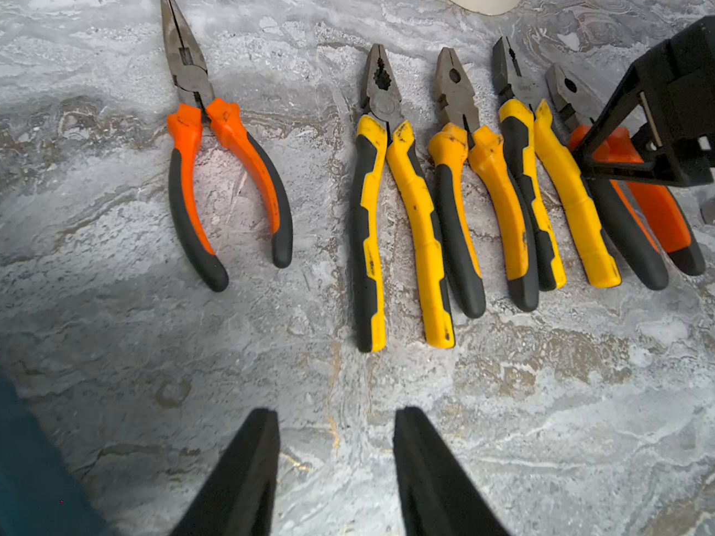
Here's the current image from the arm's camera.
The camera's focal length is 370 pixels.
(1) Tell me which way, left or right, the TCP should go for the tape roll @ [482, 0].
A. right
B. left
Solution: A.
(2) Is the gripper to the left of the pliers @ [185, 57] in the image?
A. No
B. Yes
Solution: A.
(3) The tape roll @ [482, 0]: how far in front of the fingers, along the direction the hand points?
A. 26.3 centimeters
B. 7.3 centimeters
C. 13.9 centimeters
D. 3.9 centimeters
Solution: A.
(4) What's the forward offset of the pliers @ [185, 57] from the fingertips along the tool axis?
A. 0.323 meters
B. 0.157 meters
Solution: B.
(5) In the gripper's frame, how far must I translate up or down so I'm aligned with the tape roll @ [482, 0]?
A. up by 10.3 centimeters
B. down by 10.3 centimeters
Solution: A.
